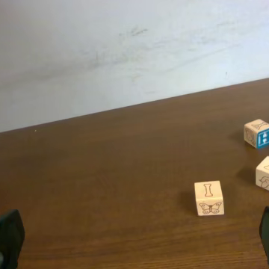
the lone bone-picture block at [209, 198] physical width - 3.1 cm
depth at the lone bone-picture block at [209, 198] - 27.3 cm
